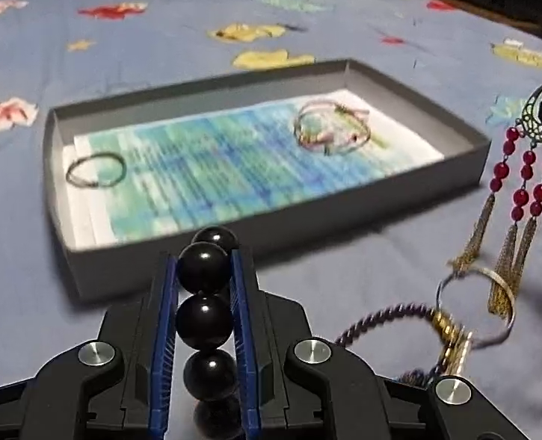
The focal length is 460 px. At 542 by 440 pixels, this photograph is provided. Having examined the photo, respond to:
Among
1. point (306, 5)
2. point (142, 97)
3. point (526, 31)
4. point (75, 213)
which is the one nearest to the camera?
point (75, 213)

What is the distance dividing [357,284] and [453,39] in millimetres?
613

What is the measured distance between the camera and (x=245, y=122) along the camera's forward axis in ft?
1.294

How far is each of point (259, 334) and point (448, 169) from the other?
25.2cm

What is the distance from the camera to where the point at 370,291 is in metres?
0.245

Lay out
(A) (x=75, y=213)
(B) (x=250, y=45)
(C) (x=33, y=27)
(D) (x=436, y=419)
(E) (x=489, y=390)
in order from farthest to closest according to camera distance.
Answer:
(C) (x=33, y=27)
(B) (x=250, y=45)
(A) (x=75, y=213)
(E) (x=489, y=390)
(D) (x=436, y=419)

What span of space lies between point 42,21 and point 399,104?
2.028ft

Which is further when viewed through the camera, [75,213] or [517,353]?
[75,213]

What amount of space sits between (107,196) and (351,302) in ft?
0.572

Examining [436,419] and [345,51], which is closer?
[436,419]

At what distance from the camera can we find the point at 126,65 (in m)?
0.503

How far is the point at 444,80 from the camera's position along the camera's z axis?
51.7 cm

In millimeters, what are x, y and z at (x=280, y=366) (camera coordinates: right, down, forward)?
(2, 26, 78)

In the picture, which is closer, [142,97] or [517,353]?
[517,353]

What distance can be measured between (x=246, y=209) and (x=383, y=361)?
136 millimetres

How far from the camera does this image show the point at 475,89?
0.501 metres

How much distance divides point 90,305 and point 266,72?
273 millimetres

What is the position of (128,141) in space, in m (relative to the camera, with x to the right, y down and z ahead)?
(-0.115, -0.063, 0.358)

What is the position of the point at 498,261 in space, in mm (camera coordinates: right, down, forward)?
(140, 30, 260)

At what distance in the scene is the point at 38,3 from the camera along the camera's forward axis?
0.776 metres

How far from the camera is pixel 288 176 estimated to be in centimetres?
33.2

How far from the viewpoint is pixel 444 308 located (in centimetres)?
23.3

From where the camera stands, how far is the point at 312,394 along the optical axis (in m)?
0.074
